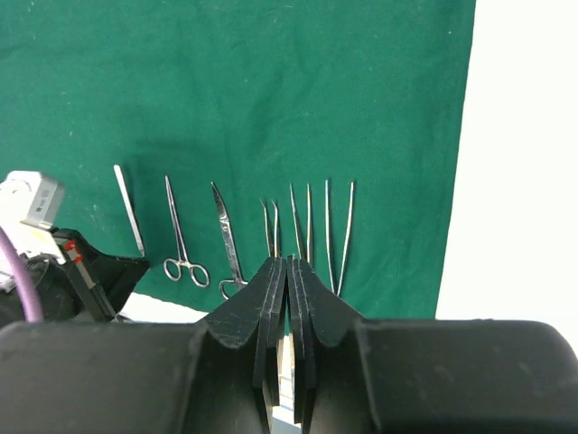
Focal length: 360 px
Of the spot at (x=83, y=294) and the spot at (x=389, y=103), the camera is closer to the spot at (x=389, y=103).
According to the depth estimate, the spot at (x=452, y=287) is 270 millimeters from the camera.
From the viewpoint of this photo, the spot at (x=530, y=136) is 213 millimeters away.
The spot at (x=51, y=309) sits 287 millimeters from the camera.
